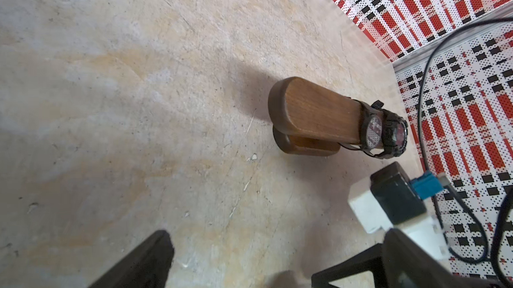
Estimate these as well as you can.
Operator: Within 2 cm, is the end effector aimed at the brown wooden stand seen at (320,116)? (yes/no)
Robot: no
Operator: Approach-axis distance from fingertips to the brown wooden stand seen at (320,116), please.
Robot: For the fingertips to be even with the brown wooden stand seen at (320,116), the arm must advance 0.128 m.
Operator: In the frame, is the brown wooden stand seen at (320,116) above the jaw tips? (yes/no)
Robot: Yes.
